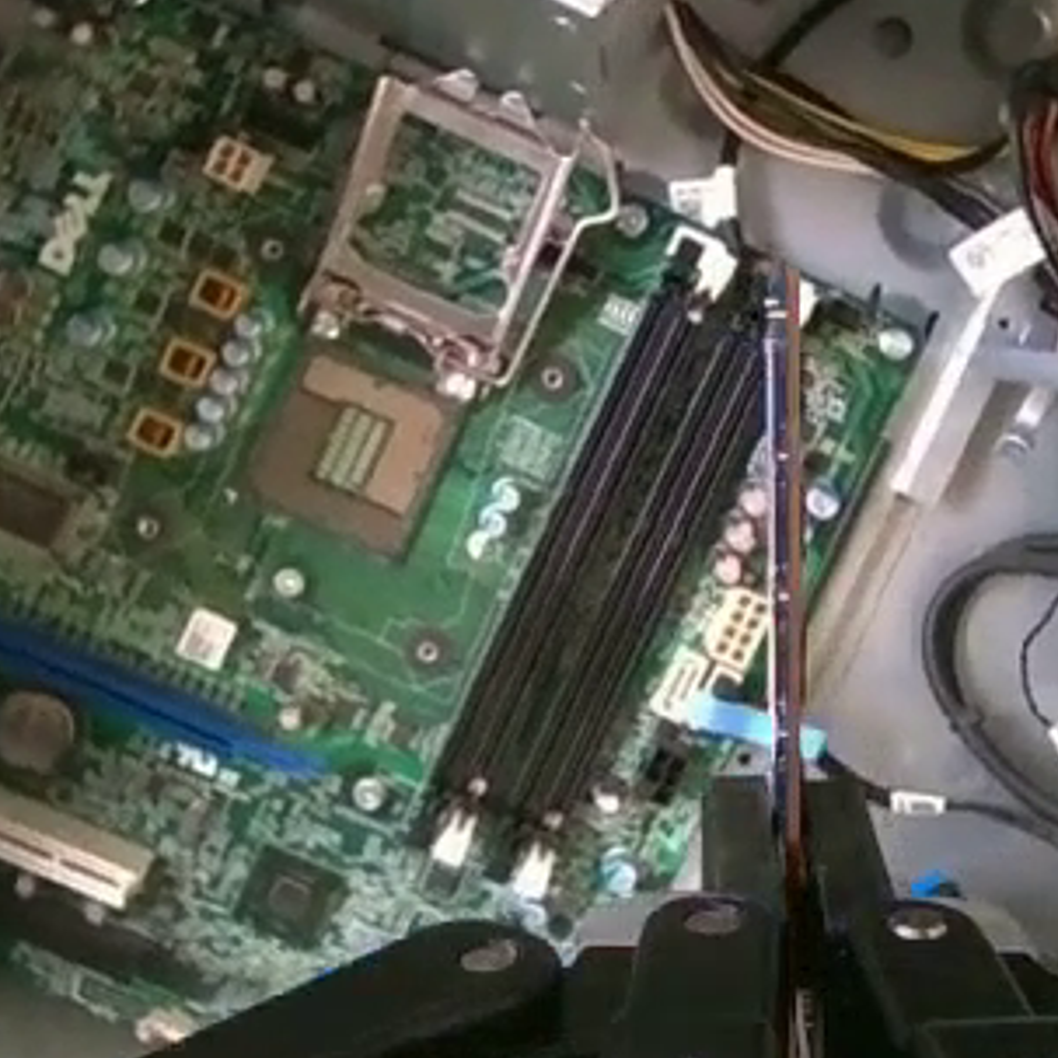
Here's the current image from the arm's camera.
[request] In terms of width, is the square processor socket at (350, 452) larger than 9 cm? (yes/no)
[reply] no
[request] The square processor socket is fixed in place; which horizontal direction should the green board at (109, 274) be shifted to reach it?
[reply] right
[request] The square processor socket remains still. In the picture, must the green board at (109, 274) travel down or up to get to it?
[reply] down
